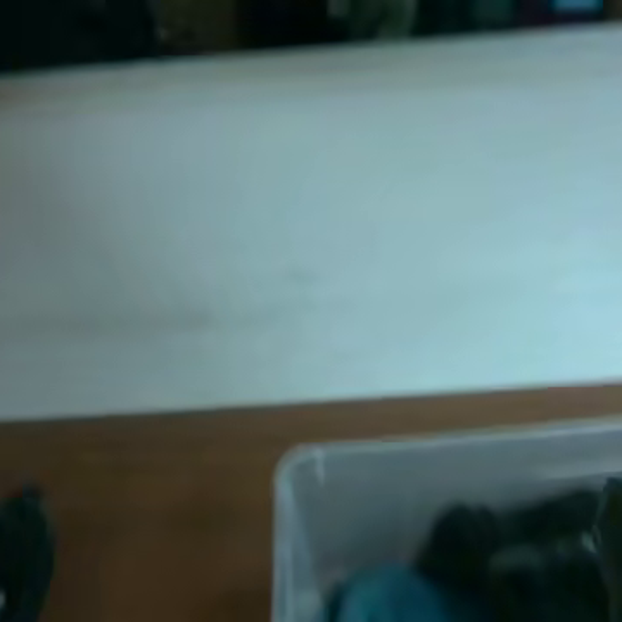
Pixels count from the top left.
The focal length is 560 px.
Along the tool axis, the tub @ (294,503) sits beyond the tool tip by 23.6 centimeters.
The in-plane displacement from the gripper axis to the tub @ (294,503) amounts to 2.4 centimeters to the left and 23.4 centimeters down.
